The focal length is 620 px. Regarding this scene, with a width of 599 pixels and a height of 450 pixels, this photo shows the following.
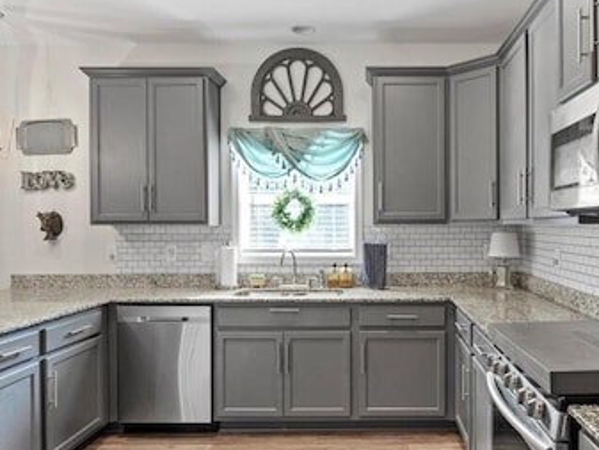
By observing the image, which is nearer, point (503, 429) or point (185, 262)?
point (503, 429)

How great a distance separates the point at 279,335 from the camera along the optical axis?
158 inches

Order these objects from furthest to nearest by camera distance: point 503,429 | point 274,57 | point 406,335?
point 274,57
point 406,335
point 503,429

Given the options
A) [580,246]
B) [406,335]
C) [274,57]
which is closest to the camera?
[580,246]

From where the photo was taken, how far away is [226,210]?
15.3 ft

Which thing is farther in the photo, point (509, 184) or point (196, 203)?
point (196, 203)

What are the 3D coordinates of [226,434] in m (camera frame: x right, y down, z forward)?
(-0.45, 1.35, 4.08)

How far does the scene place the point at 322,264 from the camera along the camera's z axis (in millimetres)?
4630

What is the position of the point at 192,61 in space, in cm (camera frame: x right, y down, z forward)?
(-77, -121, 474)

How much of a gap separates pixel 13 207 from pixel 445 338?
327cm

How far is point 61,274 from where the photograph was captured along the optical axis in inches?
189

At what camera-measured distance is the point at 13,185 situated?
4849 mm

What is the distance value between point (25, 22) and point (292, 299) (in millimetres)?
2540

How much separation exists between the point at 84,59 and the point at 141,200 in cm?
124

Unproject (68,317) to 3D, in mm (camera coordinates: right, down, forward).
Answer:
(-1280, 519, 3665)

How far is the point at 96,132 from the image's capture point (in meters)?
4.40

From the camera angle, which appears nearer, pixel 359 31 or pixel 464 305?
pixel 464 305

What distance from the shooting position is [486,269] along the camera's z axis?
4.46m

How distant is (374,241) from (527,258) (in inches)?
43.5

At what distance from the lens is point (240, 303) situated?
4.01m

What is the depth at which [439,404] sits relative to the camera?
153 inches

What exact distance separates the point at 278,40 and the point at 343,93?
60 cm

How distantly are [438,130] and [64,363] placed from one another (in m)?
2.69
